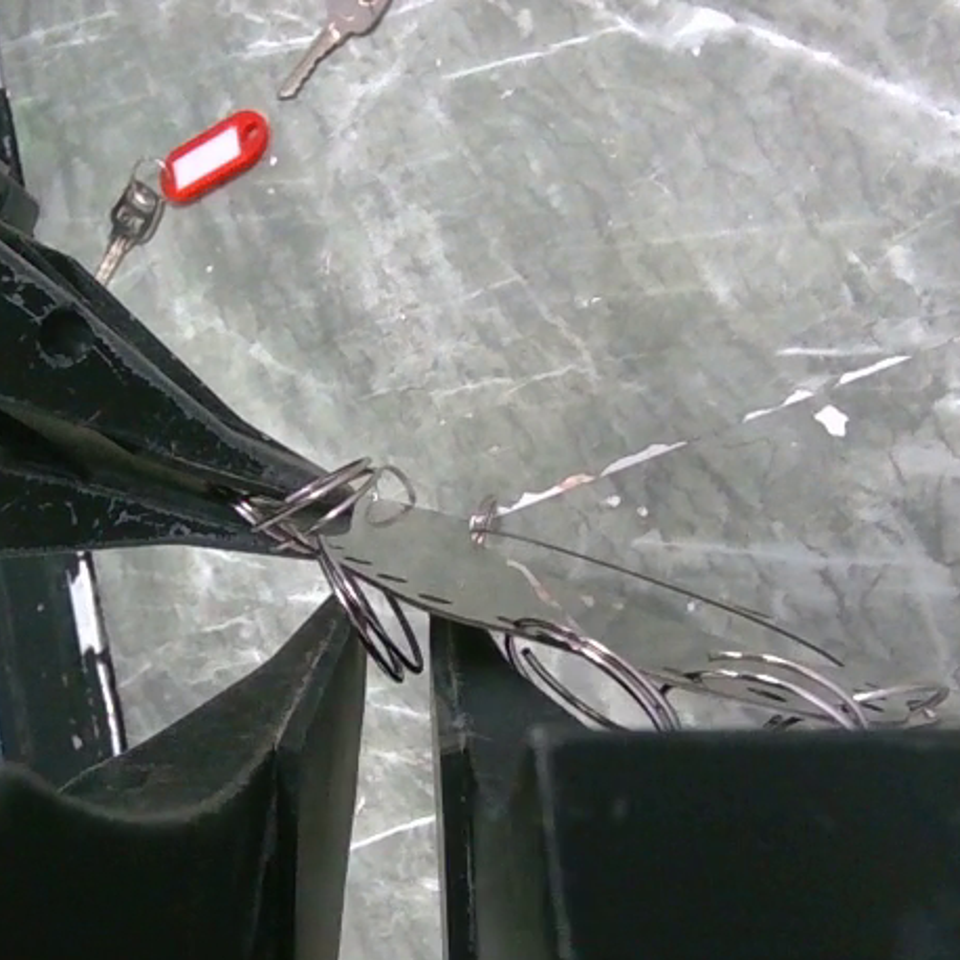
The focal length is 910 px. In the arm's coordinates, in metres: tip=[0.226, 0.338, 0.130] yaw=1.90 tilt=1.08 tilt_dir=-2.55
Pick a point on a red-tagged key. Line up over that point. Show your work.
Red-tagged key: pixel (223, 151)
Where the gripper would land: (598, 622)
Offset right in the picture ≈ -0.134 m
Offset up in the picture ≈ 0.171 m
Picture right, in the arm's axes = (cos(yaw), sin(yaw)) = (cos(1.90), sin(1.90)) = (-0.323, 0.946)
Picture up, in the arm's axes = (-sin(yaw), cos(yaw)) = (-0.946, -0.323)
Move = offset right × picture right + offset up × picture up = -0.134 × (-0.323, 0.946) + 0.171 × (-0.946, -0.323) = (-0.118, -0.182) m
Target = tip + move = (0.226, 0.338) + (-0.118, -0.182) = (0.108, 0.156) m
Distance to move = √((-0.118)² + (-0.182)²) = 0.217 m
Lined up to begin with (within 0.02 m)? 0.217 ≥ 0.02, so no
